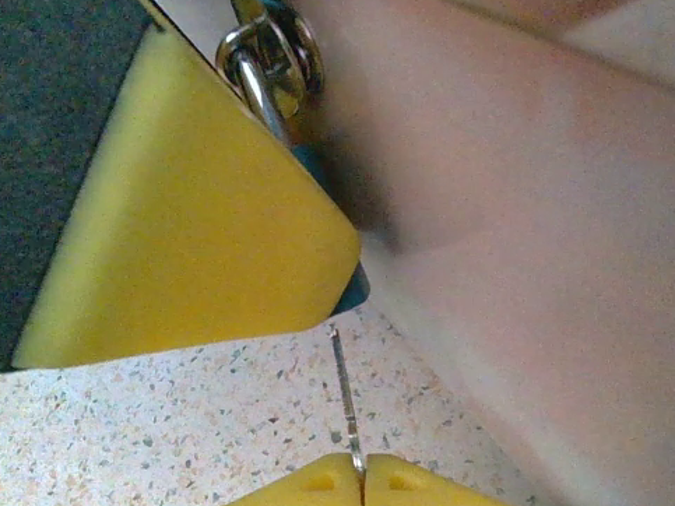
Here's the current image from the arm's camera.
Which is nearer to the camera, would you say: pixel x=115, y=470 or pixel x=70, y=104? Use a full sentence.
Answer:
Of pixel x=70, y=104 and pixel x=115, y=470, the one nearer the lens is pixel x=70, y=104.
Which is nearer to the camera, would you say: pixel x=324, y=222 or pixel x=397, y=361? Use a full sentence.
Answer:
Of pixel x=397, y=361 and pixel x=324, y=222, the one nearer the lens is pixel x=324, y=222.
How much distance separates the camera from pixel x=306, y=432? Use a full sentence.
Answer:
The photo places pixel x=306, y=432 at a depth of 6.4 inches.
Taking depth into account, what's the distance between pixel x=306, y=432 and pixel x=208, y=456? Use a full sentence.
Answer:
The vector from pixel x=306, y=432 to pixel x=208, y=456 has a length of 1.4 inches.
